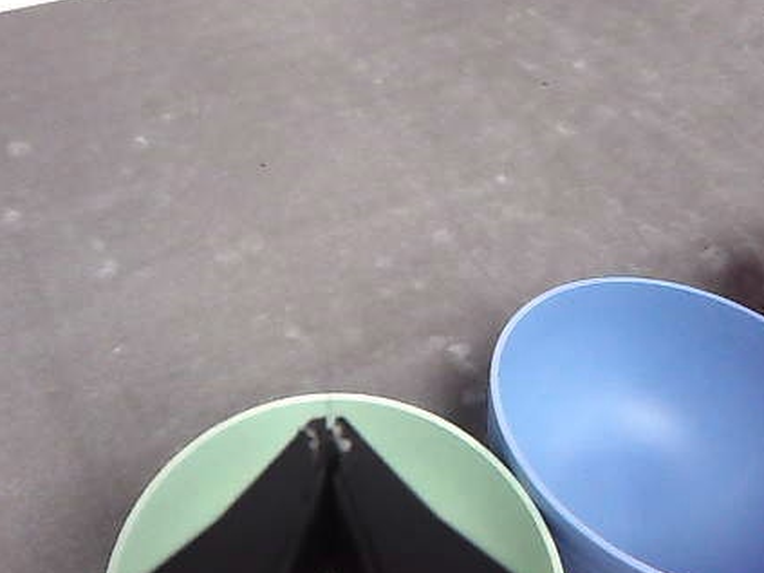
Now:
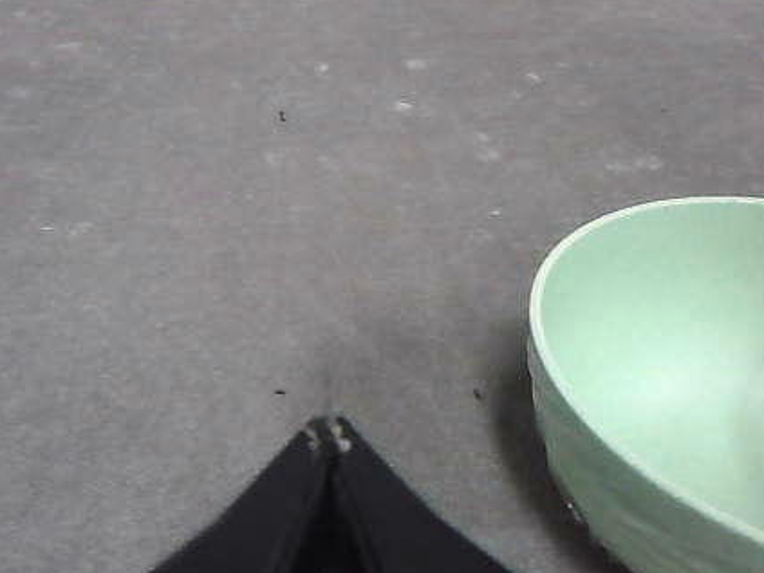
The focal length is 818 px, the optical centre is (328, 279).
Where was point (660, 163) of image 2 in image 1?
[262, 241]
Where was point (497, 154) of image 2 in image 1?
[113, 266]
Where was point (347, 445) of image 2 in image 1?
on the gripper
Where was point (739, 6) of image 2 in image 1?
out of view
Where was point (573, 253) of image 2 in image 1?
[141, 526]
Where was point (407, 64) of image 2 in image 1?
[10, 148]
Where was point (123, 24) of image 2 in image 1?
out of view
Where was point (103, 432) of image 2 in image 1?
out of view
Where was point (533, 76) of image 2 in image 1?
[141, 141]
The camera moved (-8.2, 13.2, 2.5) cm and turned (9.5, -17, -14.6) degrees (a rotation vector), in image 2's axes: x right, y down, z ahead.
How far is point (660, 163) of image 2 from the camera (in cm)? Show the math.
In image 1: (262, 241)
Lens distortion: small
Corrected for the turn = (262, 241) rotated by (-9.5, 17, 14.6) degrees = (500, 393)
Shift in y = 393 - 163 = 230 px
Pixels from centre = 393 - 279 = 114 px
Depth = (focal length · move down - pixels from centre · move ahead) / shift = (818 · 13.2 - 114 · 2.5) / 230 = (10797.6 - 285) / 230 = 10512.6 / 230 = 45.7 cm
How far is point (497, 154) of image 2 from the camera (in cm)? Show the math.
In image 1: (113, 266)
Lens distortion: small
Corrected for the turn = (113, 266) rotated by (-9.5, 17, 14.6) degrees = (351, 378)
Shift in y = 378 - 154 = 224 px
Pixels from centre = 378 - 279 = 99 px
Depth = (focal length · move down - pixels from centre · move ahead) / shift = (818 · 13.2 - 99 · 2.5) / 224 = (10797.6 - 247.5) / 224 = 10550.1 / 224 = 47.1 cm
